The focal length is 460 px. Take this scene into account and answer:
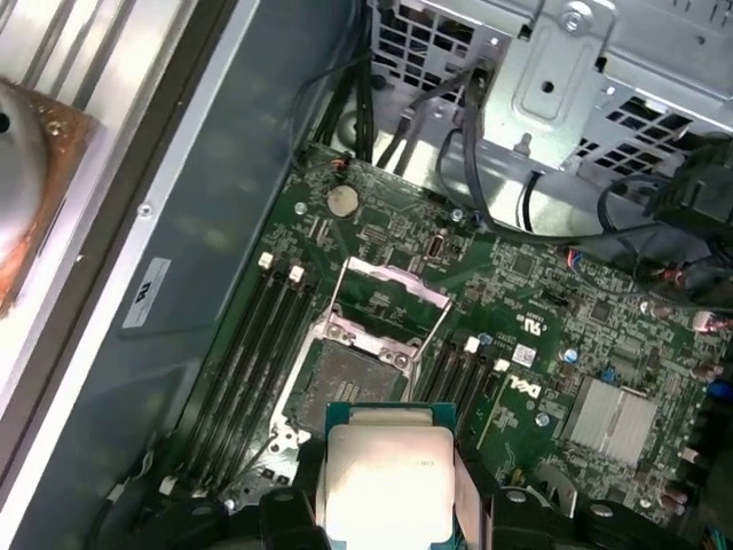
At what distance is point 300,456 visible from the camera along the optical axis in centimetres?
14.1

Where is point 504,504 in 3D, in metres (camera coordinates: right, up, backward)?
(0.033, -0.053, -0.106)

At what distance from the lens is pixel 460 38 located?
23.7 cm

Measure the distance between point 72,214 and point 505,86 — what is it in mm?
295

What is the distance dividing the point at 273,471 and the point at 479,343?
5.96 inches

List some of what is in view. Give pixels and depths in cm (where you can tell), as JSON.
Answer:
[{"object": "chip", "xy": [384, 481], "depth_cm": 14.8}, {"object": "thin wire lever", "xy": [433, 331]}, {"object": "cpu cover", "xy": [394, 300], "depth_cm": 29.1}]

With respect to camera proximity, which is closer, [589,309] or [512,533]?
[512,533]

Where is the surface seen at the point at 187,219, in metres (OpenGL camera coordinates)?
(-0.073, 0.025, -0.188)

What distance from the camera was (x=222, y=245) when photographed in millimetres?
241

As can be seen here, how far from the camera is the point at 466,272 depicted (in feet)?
0.961

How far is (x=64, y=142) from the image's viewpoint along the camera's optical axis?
0.309 m

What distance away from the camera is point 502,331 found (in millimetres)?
291

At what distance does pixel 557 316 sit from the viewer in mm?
291

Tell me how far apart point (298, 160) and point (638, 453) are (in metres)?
0.279

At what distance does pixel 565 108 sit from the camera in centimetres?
21.5

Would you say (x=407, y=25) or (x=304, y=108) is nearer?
(x=407, y=25)

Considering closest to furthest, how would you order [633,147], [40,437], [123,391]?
[40,437]
[123,391]
[633,147]

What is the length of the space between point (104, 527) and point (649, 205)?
342 mm
